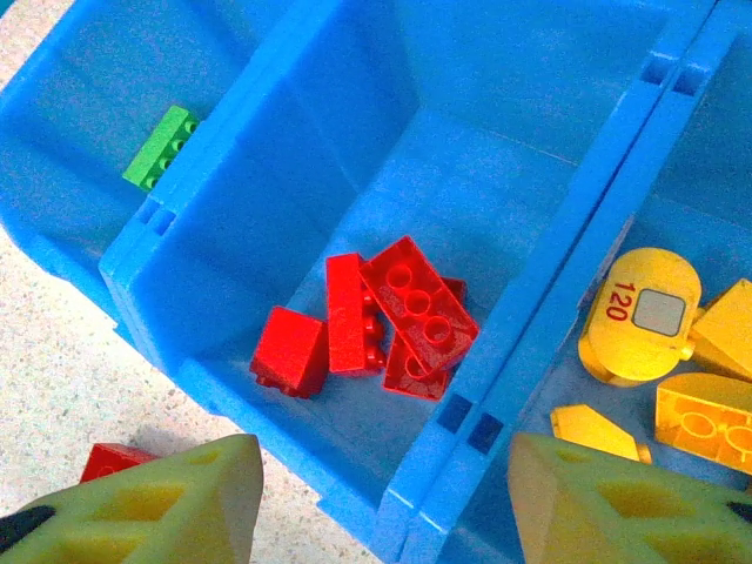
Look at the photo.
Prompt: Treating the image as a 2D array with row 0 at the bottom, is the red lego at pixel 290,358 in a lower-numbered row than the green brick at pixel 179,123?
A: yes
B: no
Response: A

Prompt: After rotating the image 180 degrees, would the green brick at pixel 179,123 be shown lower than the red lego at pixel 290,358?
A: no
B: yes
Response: B

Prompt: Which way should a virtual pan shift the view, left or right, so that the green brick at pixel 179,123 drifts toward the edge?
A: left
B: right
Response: B

